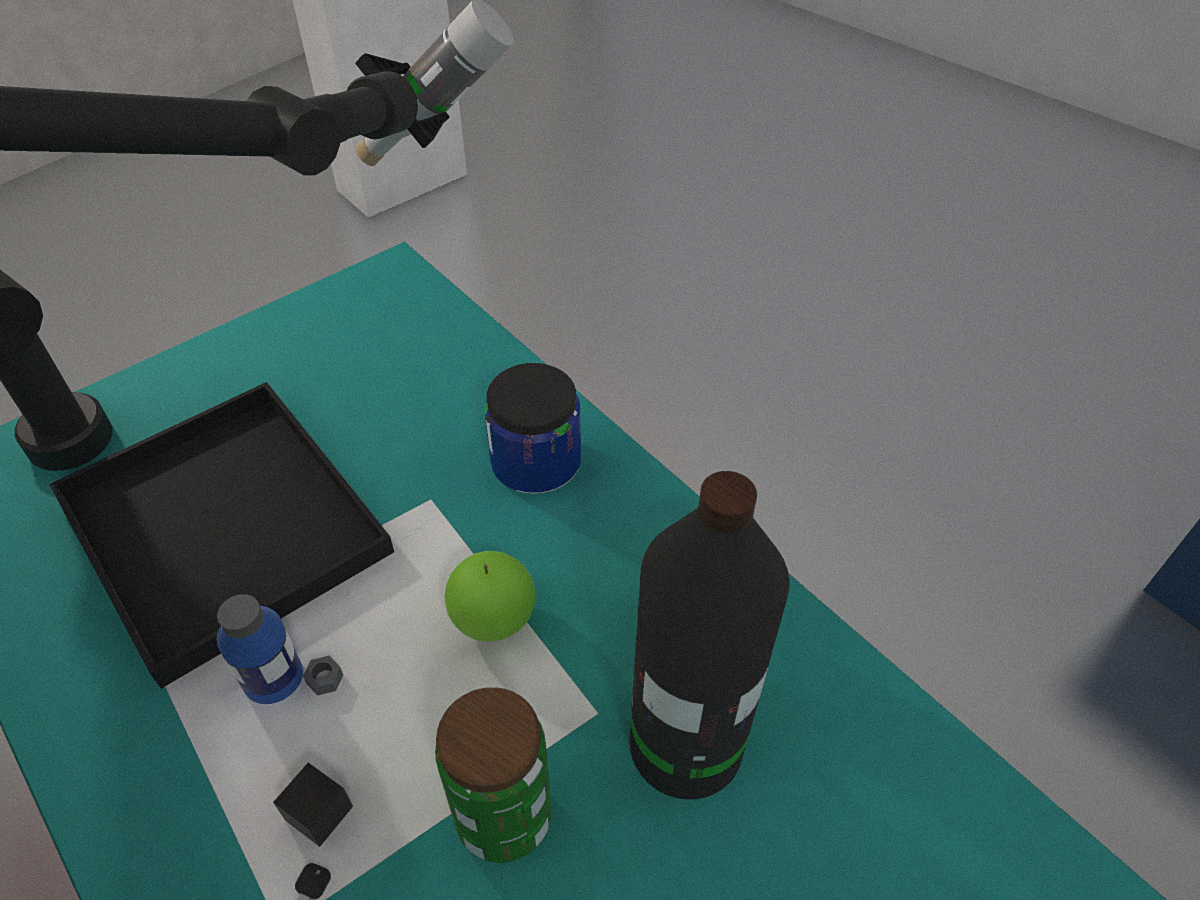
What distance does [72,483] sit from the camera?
0.883 meters

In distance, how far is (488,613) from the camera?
2.457 ft

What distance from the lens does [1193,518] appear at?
2.031 m

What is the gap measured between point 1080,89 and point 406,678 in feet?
10.585

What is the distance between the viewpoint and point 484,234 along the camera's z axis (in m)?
2.682

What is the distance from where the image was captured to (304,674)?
0.760m

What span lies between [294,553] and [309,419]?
0.168 meters

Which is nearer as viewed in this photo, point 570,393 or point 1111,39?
point 570,393

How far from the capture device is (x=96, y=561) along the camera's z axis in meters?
0.818

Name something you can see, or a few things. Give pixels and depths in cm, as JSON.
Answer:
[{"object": "key", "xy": [312, 882], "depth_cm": 66.6}]

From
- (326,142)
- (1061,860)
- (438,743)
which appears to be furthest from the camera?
(326,142)

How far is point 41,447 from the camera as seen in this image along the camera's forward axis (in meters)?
0.891

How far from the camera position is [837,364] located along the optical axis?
233.9 cm

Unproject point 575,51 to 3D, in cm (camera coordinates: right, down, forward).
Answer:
(-8.8, -142.4, 339.9)

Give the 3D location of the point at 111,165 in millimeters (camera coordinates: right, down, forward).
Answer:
(-1491, -868, 2904)

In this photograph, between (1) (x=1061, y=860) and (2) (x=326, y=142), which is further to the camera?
(2) (x=326, y=142)

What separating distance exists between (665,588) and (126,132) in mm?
569

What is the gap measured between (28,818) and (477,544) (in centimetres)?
124.9
